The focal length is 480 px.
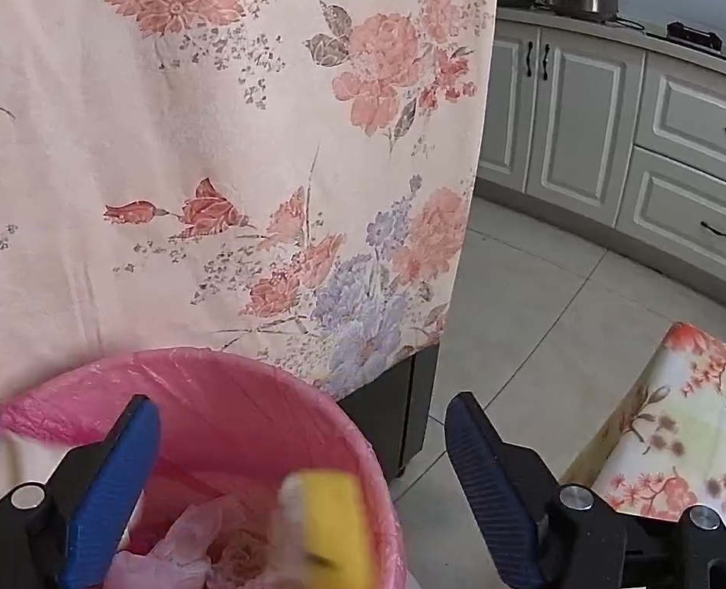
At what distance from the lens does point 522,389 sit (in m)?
1.122

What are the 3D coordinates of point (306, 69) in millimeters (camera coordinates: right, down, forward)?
(-38, -166, 322)

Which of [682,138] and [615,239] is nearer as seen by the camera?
[682,138]

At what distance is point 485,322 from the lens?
132.1 cm

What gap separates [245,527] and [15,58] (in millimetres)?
359

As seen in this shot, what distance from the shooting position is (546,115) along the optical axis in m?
1.515

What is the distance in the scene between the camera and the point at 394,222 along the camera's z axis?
0.488 meters

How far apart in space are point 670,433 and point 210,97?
397mm

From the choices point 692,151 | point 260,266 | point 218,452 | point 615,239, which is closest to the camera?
point 218,452

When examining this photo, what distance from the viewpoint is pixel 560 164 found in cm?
157.5

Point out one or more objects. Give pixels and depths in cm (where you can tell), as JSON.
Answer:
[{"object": "pink bag", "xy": [222, 390], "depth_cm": 27.5}, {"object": "yellow peel", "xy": [327, 544]}]

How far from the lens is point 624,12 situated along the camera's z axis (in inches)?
58.61

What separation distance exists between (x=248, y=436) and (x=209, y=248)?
0.444 feet

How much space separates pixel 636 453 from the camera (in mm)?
283

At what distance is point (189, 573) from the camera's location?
0.301 metres

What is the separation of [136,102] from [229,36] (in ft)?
0.228

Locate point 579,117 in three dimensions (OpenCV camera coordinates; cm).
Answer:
(75.6, -59.2, 143.2)

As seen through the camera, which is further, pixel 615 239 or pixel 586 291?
pixel 615 239
